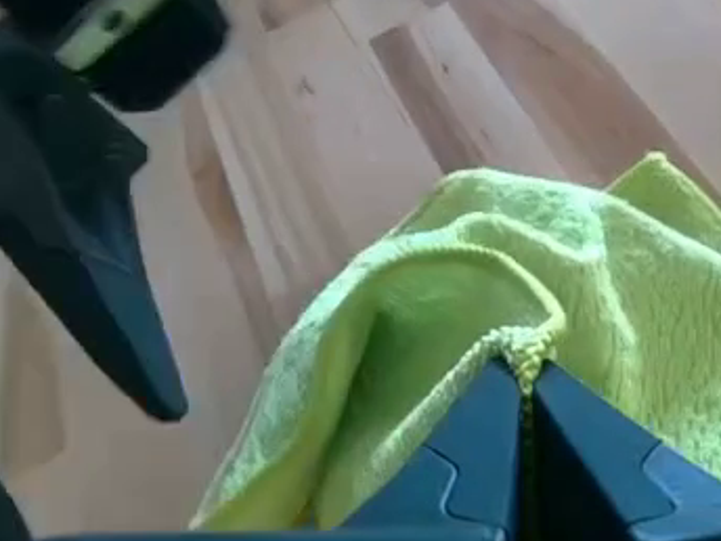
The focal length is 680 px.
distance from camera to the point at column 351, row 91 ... 0.33 meters
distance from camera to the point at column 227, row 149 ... 0.33 meters
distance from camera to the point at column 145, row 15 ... 0.16 meters
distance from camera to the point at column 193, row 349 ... 0.29 meters
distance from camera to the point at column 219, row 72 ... 0.36 meters
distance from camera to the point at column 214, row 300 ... 0.30 meters
